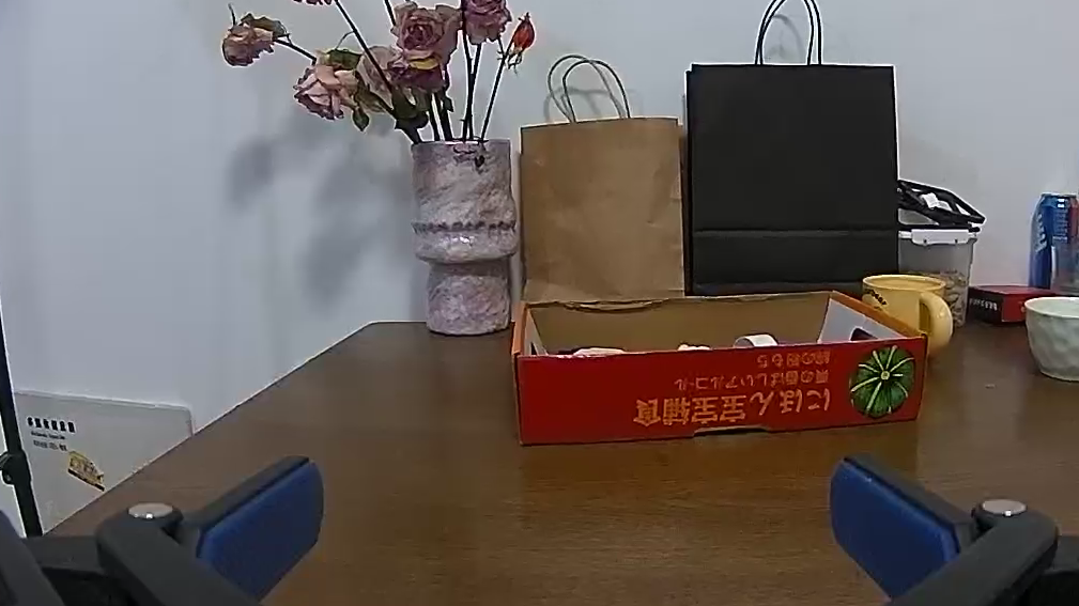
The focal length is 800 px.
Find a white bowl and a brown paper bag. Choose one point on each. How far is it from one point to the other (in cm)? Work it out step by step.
White bowl: at (1078, 341), depth ~ 64.1 cm
Brown paper bag: at (603, 186), depth ~ 98.1 cm
Gap in the image plane ~ 46.9 cm
Depth gap = 98.1 - 64.1 = 34.0 cm
Total distance = sqrt(gap in the image plane**2 + depth gap**2) = sqrt(46.9**2 + 34.0**2) = 57.9 cm
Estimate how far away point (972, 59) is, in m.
0.969
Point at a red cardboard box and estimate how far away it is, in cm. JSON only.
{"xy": [841, 364], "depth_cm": 58.3}
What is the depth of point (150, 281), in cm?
113.1
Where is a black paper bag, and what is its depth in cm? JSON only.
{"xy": [794, 148], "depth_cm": 90.7}
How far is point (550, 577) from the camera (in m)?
0.391
